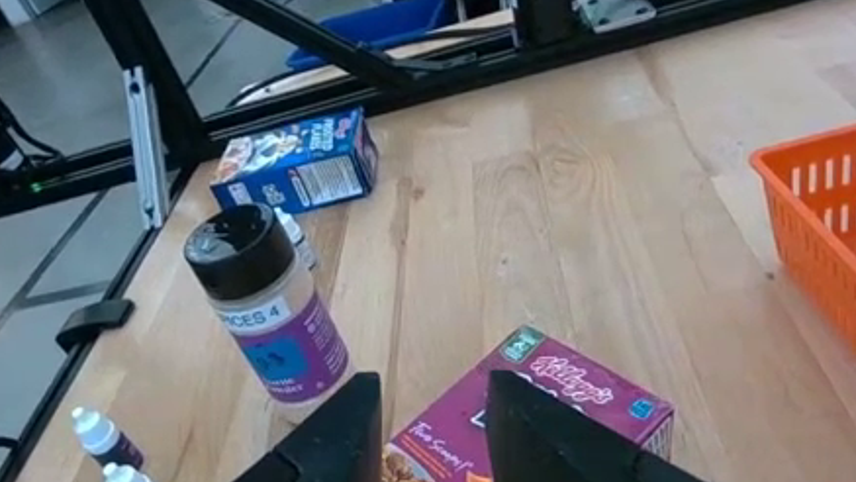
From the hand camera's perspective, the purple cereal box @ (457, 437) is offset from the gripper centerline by 8.2 centimeters down.
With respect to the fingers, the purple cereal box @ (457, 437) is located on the right.
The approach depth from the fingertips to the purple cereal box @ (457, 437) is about 10.9 centimeters.
